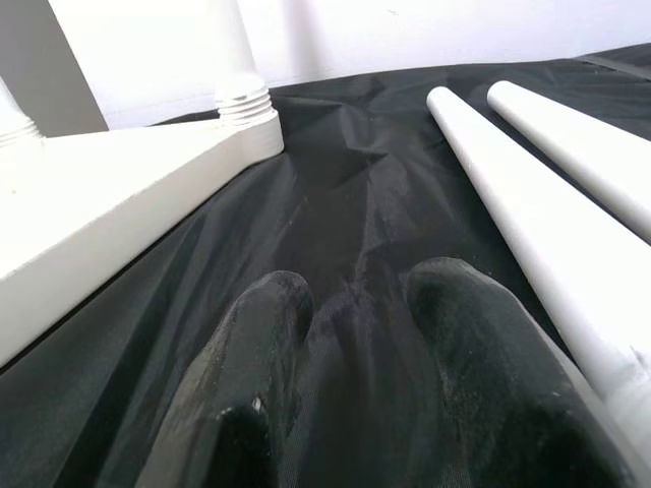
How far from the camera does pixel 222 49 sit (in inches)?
13.96

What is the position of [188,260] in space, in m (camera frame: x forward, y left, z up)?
(0.217, 0.072, -0.011)

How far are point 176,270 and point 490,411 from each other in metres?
0.18

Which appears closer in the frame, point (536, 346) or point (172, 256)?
point (536, 346)

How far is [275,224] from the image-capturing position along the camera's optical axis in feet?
0.80

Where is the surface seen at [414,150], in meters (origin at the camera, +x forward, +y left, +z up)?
(0.302, -0.065, 0.065)

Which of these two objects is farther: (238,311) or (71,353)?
(71,353)

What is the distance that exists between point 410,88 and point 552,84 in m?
0.14

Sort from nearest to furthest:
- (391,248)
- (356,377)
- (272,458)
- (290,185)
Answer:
(272,458)
(356,377)
(391,248)
(290,185)

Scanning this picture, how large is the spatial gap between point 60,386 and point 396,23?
0.45 metres

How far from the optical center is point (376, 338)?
0.15m

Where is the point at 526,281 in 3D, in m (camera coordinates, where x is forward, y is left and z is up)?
(0.167, -0.082, -0.017)

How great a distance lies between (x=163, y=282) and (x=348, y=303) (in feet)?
0.31

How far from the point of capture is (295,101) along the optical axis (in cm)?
45.0

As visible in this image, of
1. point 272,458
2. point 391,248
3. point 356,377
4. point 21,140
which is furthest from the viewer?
point 21,140

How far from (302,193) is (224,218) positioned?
0.178 ft

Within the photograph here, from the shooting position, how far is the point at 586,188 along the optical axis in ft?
0.66

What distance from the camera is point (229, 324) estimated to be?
7.2 centimetres

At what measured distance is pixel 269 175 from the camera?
1.011 feet

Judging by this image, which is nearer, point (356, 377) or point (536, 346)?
point (536, 346)

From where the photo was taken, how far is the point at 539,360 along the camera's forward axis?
6.0cm

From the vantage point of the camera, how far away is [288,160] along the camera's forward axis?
0.34 metres

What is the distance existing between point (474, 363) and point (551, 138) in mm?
212
